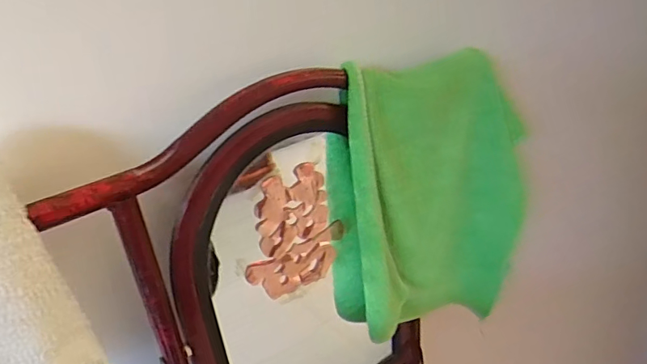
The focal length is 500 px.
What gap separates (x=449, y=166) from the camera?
20.51 inches

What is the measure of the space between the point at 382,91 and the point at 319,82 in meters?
0.062

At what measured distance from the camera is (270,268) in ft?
1.411

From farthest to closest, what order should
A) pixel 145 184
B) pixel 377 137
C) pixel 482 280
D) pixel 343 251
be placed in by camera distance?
pixel 482 280 → pixel 343 251 → pixel 377 137 → pixel 145 184

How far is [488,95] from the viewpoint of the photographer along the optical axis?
499 mm

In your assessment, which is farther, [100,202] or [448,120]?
[448,120]

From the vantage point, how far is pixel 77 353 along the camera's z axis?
11.11 inches

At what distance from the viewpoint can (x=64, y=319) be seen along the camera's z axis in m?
0.280

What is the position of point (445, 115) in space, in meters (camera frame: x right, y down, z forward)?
(0.122, -0.067, 0.498)

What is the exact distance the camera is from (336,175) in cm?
46.3

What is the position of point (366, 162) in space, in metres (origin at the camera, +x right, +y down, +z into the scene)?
(0.038, -0.017, 0.432)

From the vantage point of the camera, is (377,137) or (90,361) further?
(377,137)

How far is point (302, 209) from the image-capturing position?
43.5 centimetres

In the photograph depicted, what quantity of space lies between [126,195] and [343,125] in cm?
18.3

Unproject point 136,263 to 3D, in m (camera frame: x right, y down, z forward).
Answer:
(-0.131, 0.057, 0.348)

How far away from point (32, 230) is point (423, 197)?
14.00 inches

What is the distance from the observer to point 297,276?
1.495ft

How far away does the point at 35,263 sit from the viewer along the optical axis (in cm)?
27.6

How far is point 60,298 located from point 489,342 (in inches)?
67.33

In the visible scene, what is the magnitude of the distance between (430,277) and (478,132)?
169 mm

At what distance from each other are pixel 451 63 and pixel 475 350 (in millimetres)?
1528

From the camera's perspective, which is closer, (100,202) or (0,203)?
(0,203)

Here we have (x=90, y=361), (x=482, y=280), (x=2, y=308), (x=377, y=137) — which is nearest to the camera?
(x=2, y=308)
